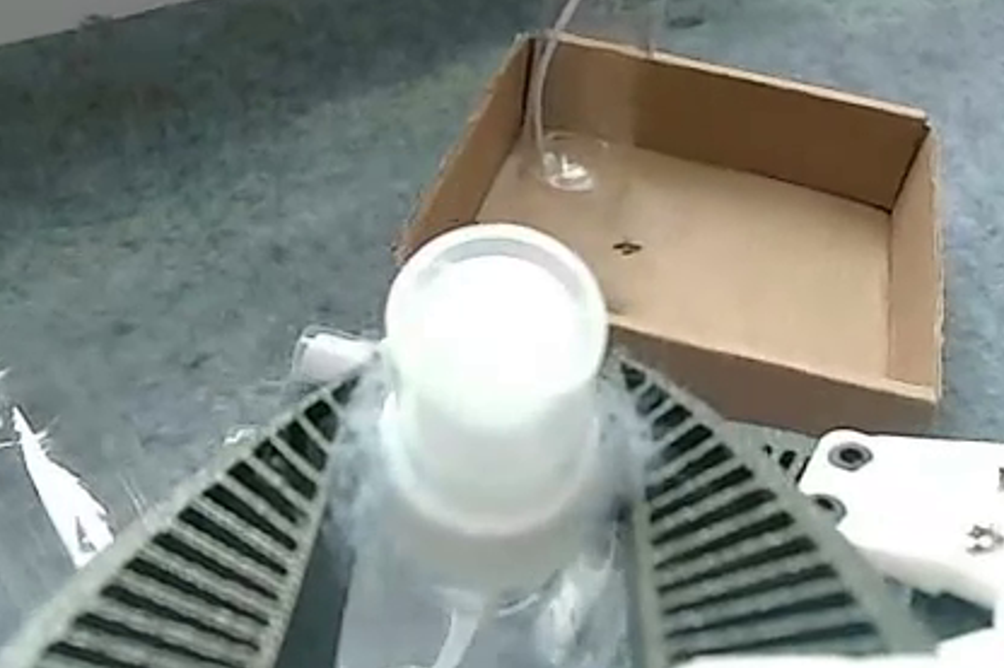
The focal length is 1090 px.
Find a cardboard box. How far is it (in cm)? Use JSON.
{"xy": [761, 252], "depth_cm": 38.3}
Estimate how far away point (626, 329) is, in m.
0.30
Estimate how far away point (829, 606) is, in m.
0.09
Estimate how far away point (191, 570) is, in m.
0.10
